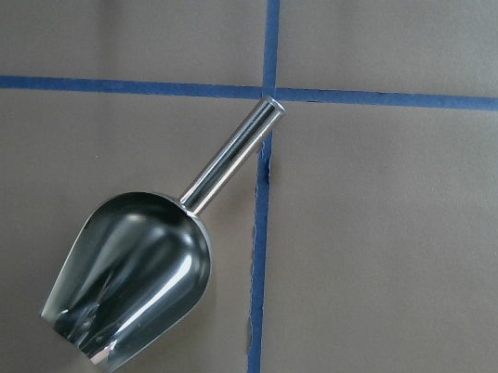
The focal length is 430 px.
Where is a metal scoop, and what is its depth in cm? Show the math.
Location: (130, 277)
Endpoints: (72, 343), (277, 101)
Size in pixels = √((277 - 72)² + (343 - 101)²) = 317 px
Real size ≈ 23.1 cm
Depth = focal length × real size / size in pixels = 430 × 23.1 / 317 = 31.3 cm
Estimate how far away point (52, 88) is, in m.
0.35
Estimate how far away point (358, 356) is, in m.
0.35
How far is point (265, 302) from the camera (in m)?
0.35
